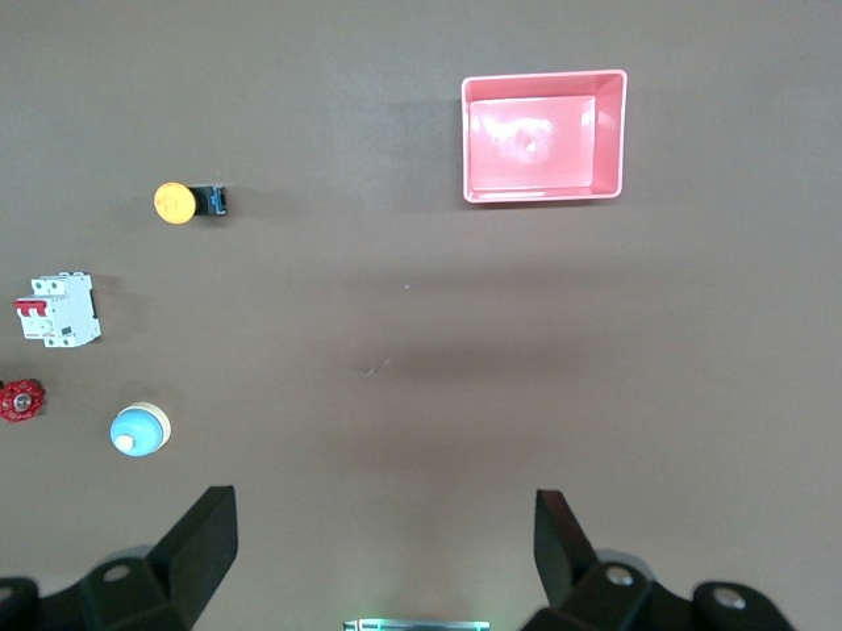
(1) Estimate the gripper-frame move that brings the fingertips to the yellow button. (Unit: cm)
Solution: Left by 22.3 cm, up by 13.6 cm, forward by 33.6 cm
